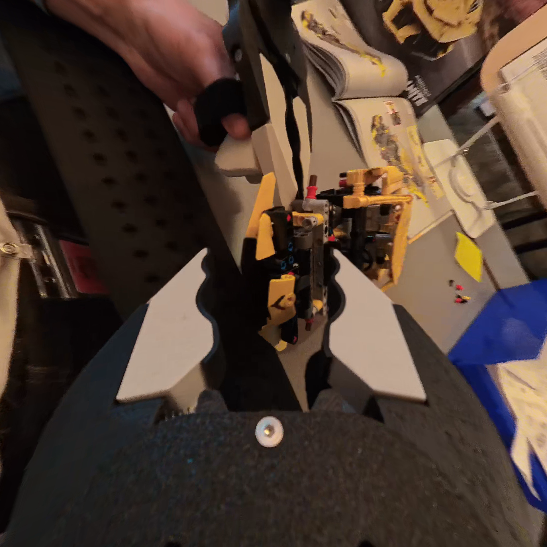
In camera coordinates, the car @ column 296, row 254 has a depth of 13cm.
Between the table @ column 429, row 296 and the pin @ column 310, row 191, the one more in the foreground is the pin.
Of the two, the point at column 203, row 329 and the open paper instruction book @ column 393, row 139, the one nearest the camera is the point at column 203, row 329.
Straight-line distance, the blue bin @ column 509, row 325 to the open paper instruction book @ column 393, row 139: 35cm.
